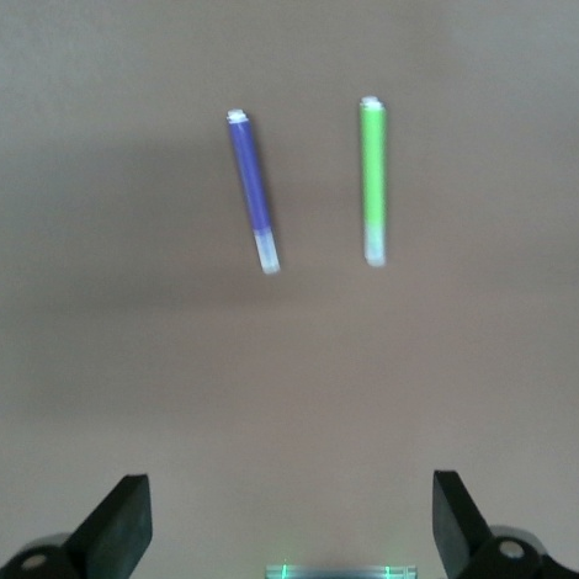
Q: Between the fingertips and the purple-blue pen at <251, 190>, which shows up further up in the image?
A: The purple-blue pen at <251, 190>
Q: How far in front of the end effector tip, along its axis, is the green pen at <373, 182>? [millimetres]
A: 239mm
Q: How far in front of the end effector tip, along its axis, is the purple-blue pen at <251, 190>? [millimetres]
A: 243mm
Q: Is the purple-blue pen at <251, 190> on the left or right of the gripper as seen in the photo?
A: Left
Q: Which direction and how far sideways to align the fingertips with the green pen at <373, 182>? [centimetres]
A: Right 5.1cm
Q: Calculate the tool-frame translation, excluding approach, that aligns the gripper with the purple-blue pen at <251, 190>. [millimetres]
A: Left 50mm / up 133mm
